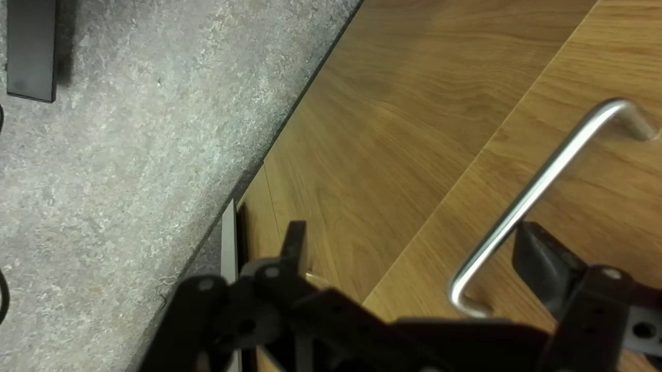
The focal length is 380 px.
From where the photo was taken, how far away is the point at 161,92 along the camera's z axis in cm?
82.2

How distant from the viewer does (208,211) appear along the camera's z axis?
959mm

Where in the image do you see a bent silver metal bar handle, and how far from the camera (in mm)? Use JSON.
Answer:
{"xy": [548, 178], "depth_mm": 176}

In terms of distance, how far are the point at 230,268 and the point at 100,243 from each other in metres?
0.532

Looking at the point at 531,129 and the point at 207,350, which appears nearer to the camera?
the point at 207,350

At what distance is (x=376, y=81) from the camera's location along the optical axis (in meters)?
0.513

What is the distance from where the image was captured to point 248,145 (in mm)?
917

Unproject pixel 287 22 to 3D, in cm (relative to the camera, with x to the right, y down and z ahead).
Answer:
(-9.7, -35.7, 82.7)

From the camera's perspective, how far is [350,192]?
430 mm

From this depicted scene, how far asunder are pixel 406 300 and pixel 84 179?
2.780 feet

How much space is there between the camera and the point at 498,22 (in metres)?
0.344

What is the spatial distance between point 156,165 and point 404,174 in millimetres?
707

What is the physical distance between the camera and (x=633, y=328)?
11.4 centimetres

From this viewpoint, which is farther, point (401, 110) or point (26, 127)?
point (26, 127)

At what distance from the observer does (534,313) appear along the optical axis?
0.184m

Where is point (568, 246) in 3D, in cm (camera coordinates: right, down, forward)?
(11.2, 2.8, 18.0)

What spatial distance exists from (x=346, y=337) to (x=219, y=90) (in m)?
0.846
